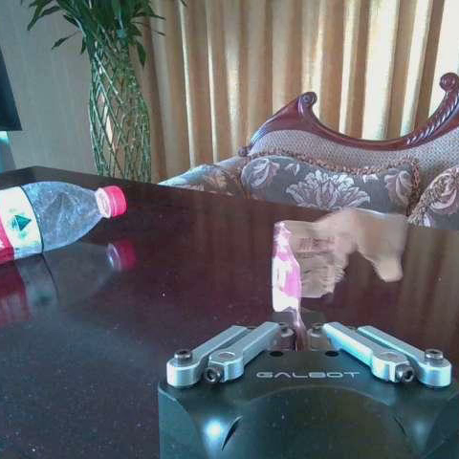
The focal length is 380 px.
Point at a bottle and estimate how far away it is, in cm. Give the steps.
Position in the image: (25, 220)
Edge pixels: (36, 183), (54, 248)
Span in the image = √((54 - 36)² + (248 - 183)²) = 67 px
True span ≈ 6.3 cm
Distance = focal length · true span / span in the image = 380 · 6.3 / 67 = 35.7 cm
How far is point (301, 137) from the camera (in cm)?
163.4
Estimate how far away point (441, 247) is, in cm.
37.3
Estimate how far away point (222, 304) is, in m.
0.276
